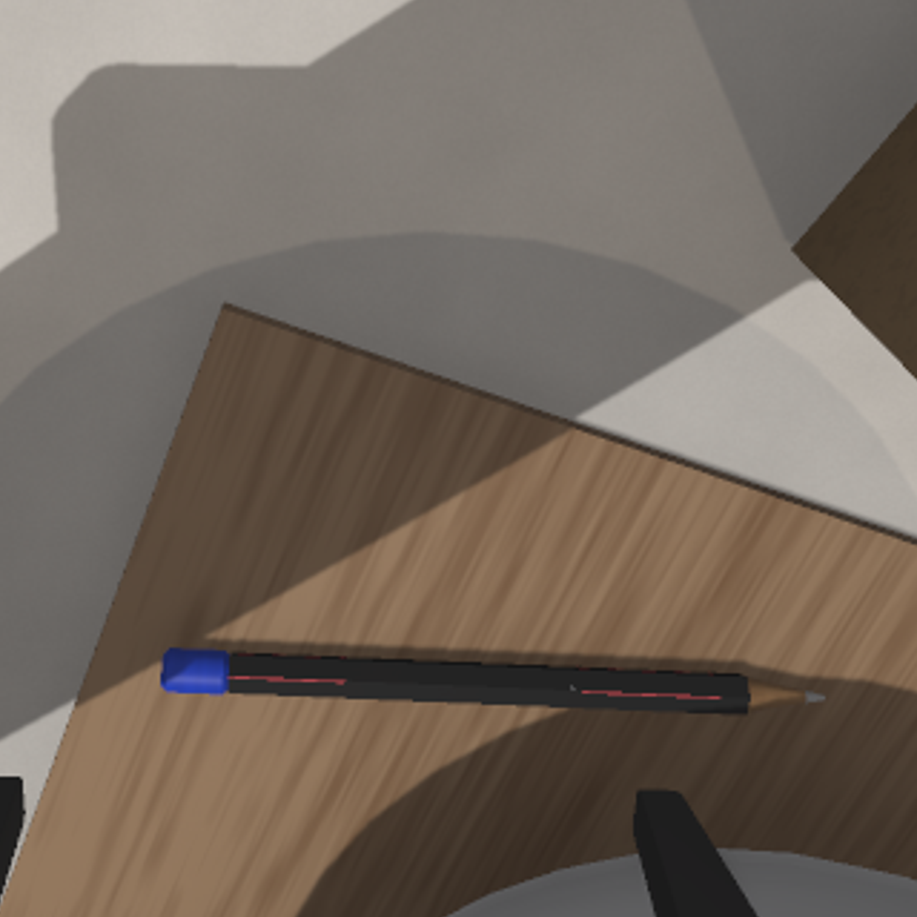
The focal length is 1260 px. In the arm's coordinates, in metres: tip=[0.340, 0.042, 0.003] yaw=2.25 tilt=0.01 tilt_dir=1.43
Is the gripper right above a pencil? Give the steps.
Pencil: pixel (471, 683)
Going straight down, the gripper lands at: (331, 364)
Gap right in the image ≈ 0.026 m
Gap up in the image ≈ -0.061 m
Image right, in the arm's axes = (cos(yaw), sin(yaw)) = (cos(2.25), sin(2.25)) = (-0.628, 0.778)
Image up, in the arm's axes = (-sin(yaw), cos(yaw)) = (-0.778, -0.628)
Move = gap right × image right + gap up × image up = 0.026 × (-0.628, 0.778) + (-0.061) × (-0.778, -0.628) = (0.031, 0.059) m
Target = tip + move = (0.340, 0.042) + (0.031, 0.059) = (0.371, 0.101) m
Length of the move = √(0.031² + 0.059²) = 0.067 m
Lined up (within 0.02 m)? 0.067 ≥ 0.02, so no
